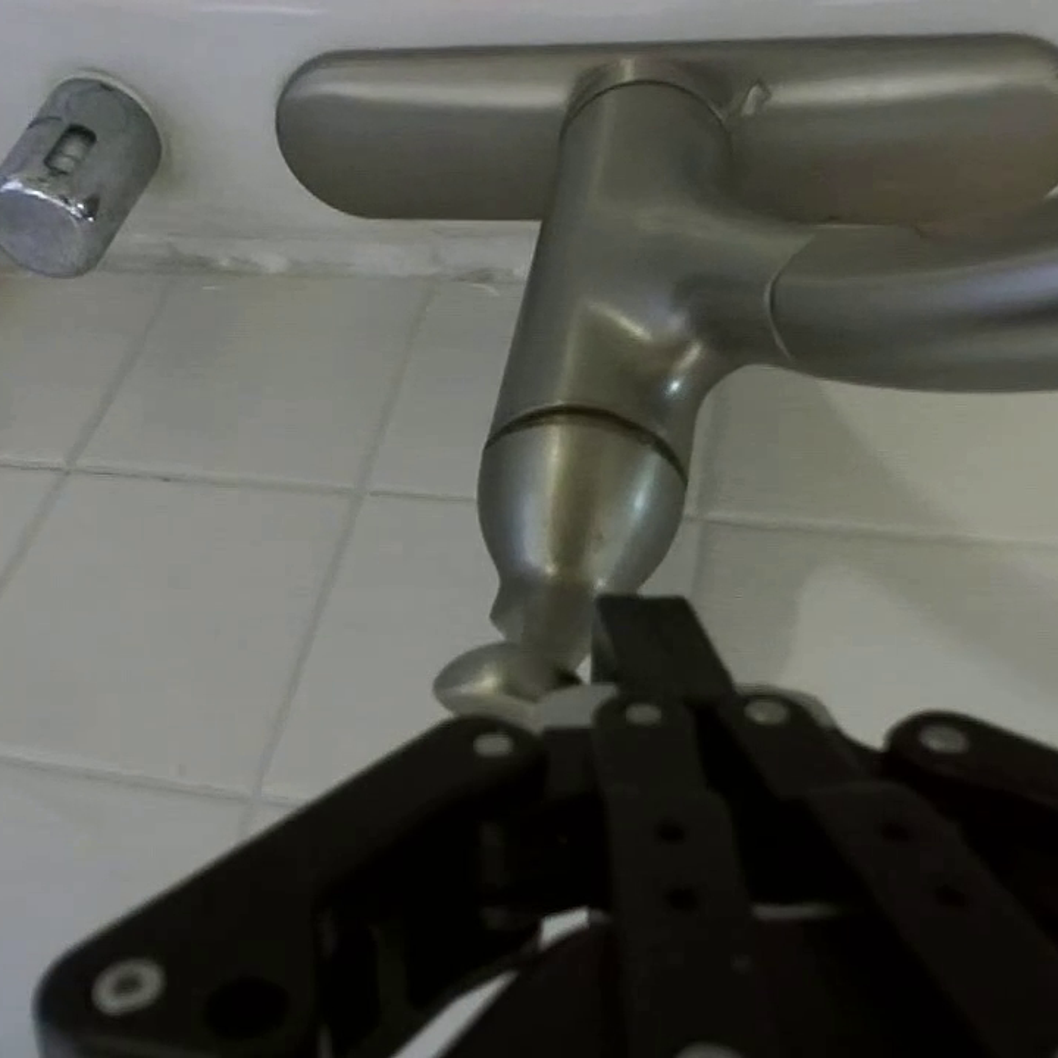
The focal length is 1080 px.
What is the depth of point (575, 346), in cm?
26.1
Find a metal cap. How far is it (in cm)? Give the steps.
Location: (74, 177)
Endpoints: (16, 264), (129, 94)
Apparent span = √((129 − 16)² + (264 − 94)²) = 204 px
Actual span ≈ 7.5 cm
Depth = focal length × actual span ÷ apparent span = 1080 × 7.5 ÷ 204 = 39.7 cm
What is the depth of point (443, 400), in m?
0.378
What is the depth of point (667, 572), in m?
0.321
